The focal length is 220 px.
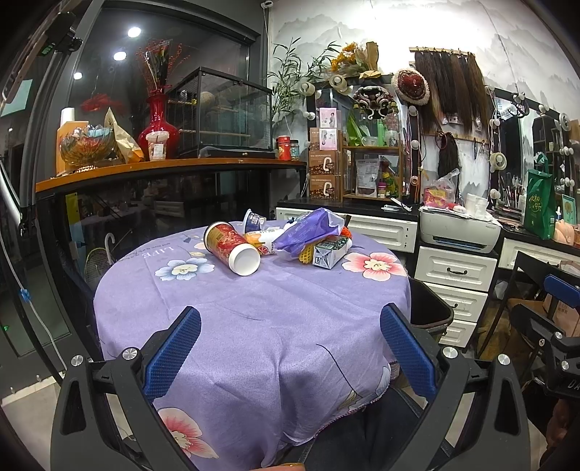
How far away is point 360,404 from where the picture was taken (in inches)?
10.44

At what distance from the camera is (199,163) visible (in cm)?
81.5

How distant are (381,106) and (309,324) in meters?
1.312

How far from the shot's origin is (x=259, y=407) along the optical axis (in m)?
0.194

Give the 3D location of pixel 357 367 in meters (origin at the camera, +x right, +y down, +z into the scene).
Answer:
(0.084, 0.158, 0.241)

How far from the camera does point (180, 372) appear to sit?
0.639 feet

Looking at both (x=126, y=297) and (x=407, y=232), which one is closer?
(x=126, y=297)

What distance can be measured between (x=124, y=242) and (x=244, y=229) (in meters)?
0.660

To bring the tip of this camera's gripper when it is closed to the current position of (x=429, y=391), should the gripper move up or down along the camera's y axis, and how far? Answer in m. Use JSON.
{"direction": "down", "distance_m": 0.018}

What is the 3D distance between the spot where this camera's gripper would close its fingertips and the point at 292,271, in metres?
0.329

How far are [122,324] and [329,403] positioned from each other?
319 millimetres

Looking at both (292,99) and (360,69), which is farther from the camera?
(292,99)

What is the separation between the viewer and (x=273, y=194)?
1.818m

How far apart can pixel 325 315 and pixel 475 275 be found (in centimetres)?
95.4

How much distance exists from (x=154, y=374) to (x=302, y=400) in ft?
0.690

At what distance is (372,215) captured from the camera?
1.008 metres

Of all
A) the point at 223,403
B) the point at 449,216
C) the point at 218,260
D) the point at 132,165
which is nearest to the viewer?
the point at 223,403

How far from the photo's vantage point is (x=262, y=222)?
0.696m

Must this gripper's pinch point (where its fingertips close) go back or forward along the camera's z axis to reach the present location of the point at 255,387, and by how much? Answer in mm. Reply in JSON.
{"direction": "forward", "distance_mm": 69}

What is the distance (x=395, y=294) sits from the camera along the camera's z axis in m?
0.355

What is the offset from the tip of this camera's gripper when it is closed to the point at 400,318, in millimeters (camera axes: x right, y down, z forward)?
(52, 1, -40)

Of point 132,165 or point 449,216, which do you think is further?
point 449,216

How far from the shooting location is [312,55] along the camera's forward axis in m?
1.200

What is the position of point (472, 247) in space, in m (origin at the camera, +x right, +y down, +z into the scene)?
(0.825, 0.021, 0.760)

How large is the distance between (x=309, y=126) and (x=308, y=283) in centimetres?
137.1

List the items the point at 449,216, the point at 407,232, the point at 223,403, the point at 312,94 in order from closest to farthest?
1. the point at 223,403
2. the point at 449,216
3. the point at 407,232
4. the point at 312,94

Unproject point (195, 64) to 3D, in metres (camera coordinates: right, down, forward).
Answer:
(-0.673, -1.261, 1.084)
